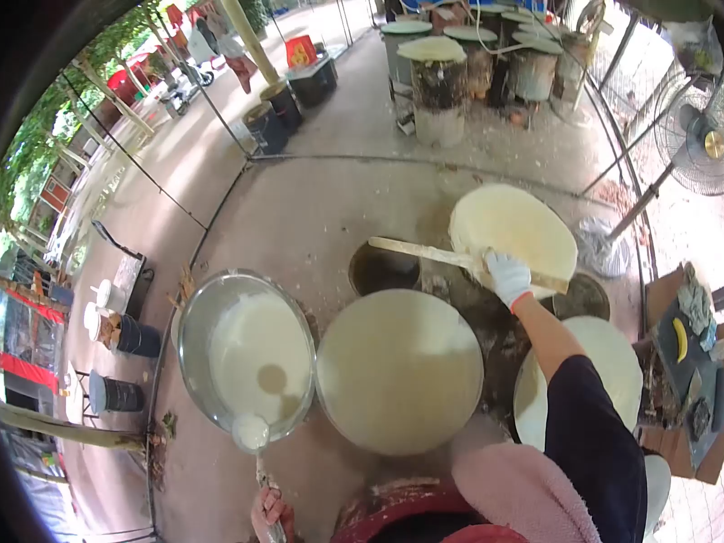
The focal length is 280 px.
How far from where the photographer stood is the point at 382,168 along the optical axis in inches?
74.08

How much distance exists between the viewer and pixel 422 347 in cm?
58.0

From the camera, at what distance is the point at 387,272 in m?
1.414

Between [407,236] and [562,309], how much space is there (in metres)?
1.001

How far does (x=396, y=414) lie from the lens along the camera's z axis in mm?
557

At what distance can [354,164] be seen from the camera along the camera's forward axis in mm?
1974

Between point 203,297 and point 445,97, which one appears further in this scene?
point 445,97

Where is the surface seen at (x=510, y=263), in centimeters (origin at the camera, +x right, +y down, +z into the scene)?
(31.5, -2.0, 53.7)

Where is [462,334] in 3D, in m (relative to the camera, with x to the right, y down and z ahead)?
(0.225, 0.142, 0.590)

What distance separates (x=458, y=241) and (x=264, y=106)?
2066 mm

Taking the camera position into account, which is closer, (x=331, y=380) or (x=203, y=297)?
(x=331, y=380)

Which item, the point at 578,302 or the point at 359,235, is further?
the point at 359,235

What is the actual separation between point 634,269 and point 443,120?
5.468 feet

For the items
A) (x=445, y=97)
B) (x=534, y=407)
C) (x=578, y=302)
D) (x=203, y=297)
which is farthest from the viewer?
(x=445, y=97)

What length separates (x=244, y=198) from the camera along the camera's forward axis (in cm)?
203.4

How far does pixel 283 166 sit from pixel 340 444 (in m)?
2.012

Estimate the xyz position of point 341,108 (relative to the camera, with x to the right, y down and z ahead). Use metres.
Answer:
(-0.237, -1.538, 2.317)

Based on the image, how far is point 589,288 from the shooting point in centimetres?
91.1

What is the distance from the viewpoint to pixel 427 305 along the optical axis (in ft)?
2.039

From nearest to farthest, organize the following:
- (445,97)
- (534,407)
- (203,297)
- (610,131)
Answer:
(534,407) < (203,297) < (445,97) < (610,131)

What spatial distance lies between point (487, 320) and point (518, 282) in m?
0.409

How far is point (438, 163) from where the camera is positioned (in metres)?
1.799

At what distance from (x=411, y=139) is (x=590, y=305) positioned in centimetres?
170.2
